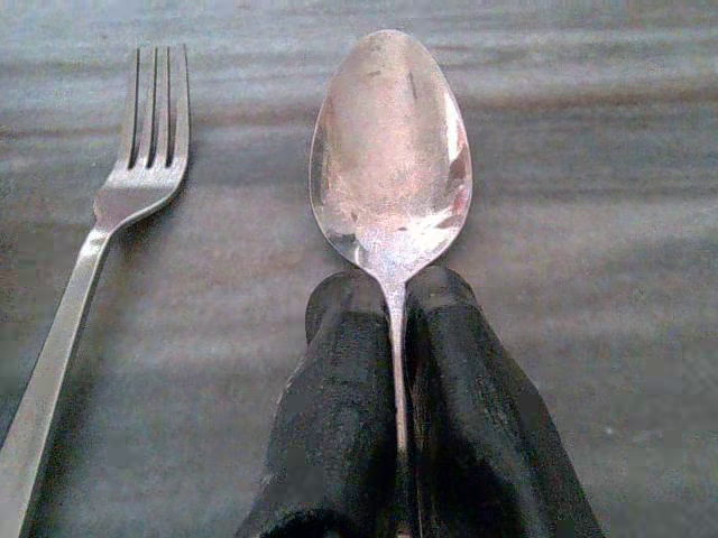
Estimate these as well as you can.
(1) Based on this photo, what's the distance between the surface at (24,469) and the surface at (521,271), in centimeters?
Solution: 10.5 centimeters.
(2) How much distance separates the camera from the surface at (95,211), in centimeters?
Solution: 11.3 centimeters.
(3) Give the 3D distance separating the surface at (670,356) and the surface at (506,186). (Unit: centimeters)
Solution: 5.2 centimeters.
(4) Estimate depth: the surface at (670,356). (Unit: centimeters)
Solution: 8.8 centimeters.
(5) Which object, the surface at (24,469) or the surface at (495,163), has more distance to the camera?
Solution: The surface at (495,163).
(6) Now find how far the surface at (559,257) is from the surface at (95,211). (Unit: centimeters)
Solution: 11.3 centimeters.
(7) How far is the surface at (521,271) from me, looking through this camera, in centimeters?
Solution: 10.0 centimeters.
(8) Checking: how far is the surface at (559,257) from my camera right now, in centimeters?
Solution: 10.1 centimeters.
